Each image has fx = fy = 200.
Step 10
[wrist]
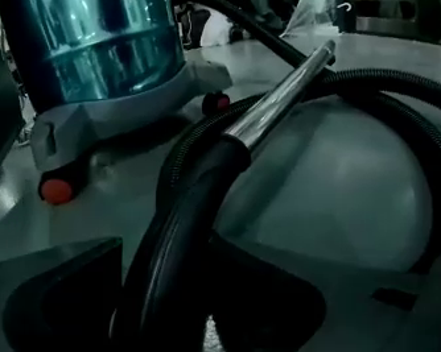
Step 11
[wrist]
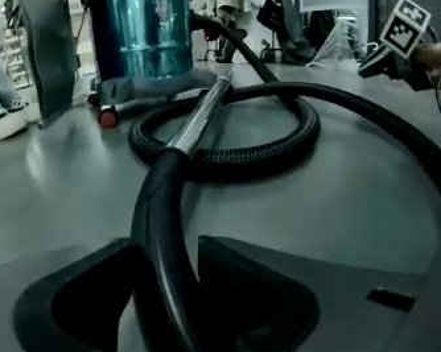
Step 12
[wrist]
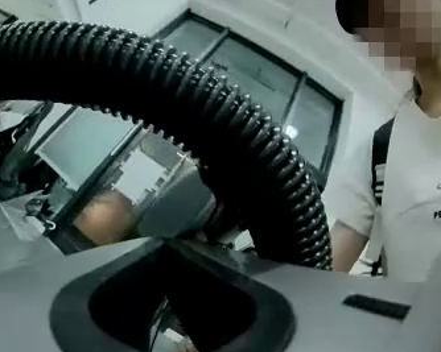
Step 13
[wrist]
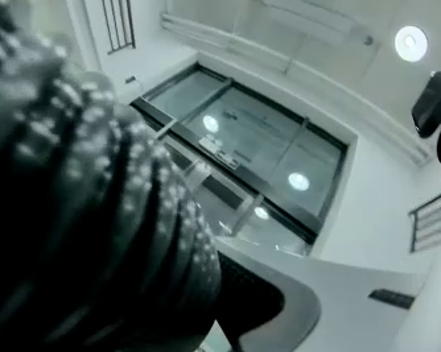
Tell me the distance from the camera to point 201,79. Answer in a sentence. Relative to the camera, point 201,79 sits at a depth of 3859 mm.
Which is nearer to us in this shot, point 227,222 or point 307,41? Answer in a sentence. Between point 227,222 and point 307,41, the one that comes first in depth is point 227,222.
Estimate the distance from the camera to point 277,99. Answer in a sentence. The estimated depth of point 277,99 from the camera is 3567 mm.
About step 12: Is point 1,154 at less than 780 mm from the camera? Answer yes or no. No
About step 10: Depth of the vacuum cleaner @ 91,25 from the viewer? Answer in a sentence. From the lens, the vacuum cleaner @ 91,25 is about 168 mm away.
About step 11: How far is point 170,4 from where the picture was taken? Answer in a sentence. From the look of it, point 170,4 is 371 mm from the camera.
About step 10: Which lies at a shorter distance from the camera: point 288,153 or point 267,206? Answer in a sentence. Looking at point 288,153 and point 267,206, the camera sits closer to point 267,206.
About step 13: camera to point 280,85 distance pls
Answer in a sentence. Point 280,85 lies at roughly 3404 mm from the camera.
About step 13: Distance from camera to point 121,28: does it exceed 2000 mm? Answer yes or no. Yes
